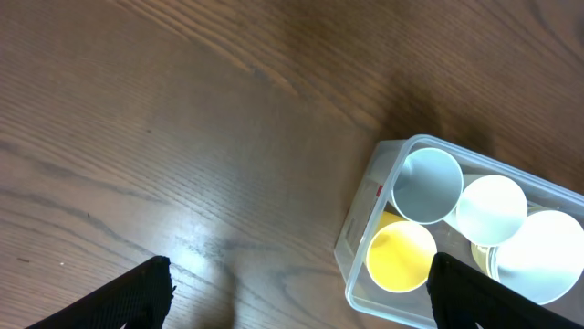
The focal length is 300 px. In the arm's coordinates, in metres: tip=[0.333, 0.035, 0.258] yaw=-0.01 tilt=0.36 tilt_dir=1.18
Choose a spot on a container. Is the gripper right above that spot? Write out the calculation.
Container: pixel (542, 192)
Going straight down, the gripper lands at: (263, 166)
Gap right in the image ≈ 0.297 m
Gap up in the image ≈ -0.020 m
Image right, in the arm's axes = (cos(yaw), sin(yaw)) = (cos(-0.01), sin(-0.01)) = (1.000, -0.010)
Image up, in the arm's axes = (-sin(yaw), cos(yaw)) = (0.010, 1.000)
Move = gap right · image right + gap up · image up = 0.297 · (1.000, -0.010) + (-0.020) · (0.010, 1.000) = (0.297, -0.023) m
Target = tip + move = (0.333, 0.035) + (0.297, -0.023) = (0.630, 0.012) m
Length of the move = √(0.297² + (-0.023)²) = 0.298 m
Lined up (within 0.02 m)? 0.298 ≥ 0.02, so no
